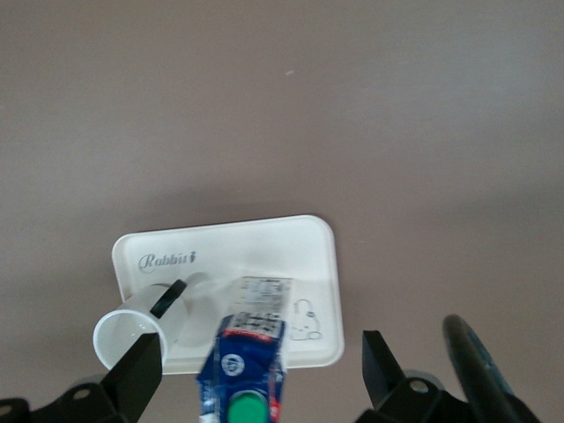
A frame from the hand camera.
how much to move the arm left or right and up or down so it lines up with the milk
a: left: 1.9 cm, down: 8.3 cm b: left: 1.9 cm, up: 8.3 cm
a

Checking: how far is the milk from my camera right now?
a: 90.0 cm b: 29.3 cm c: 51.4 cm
b

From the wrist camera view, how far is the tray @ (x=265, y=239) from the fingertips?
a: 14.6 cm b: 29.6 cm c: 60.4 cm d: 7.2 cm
b

